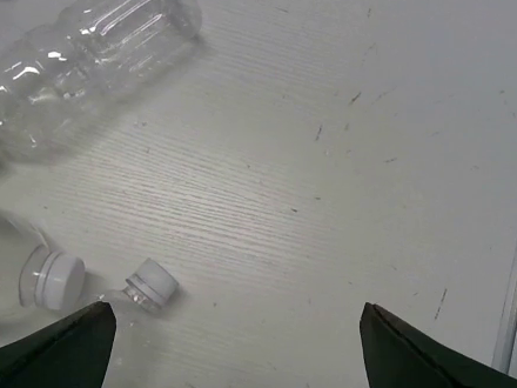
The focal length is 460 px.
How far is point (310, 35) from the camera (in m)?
0.39
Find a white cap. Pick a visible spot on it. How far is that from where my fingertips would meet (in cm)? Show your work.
Where the fingertips would meet: at (236, 313), depth ≈ 14.9 cm
White cap: at (150, 278), depth ≈ 31.7 cm
Ahead = object depth − fingertip depth = 31.7 − 14.9 = 16.8 cm
Right of the fingertips ≈ -6.6 cm
Down from the fingertips ≈ -0.6 cm
Distance = √(ahead² + right² + down²) = √(16.8² + (-6.6)² + (-0.6)²) = 18.1 cm
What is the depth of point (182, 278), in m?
0.36
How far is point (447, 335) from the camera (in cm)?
37.3
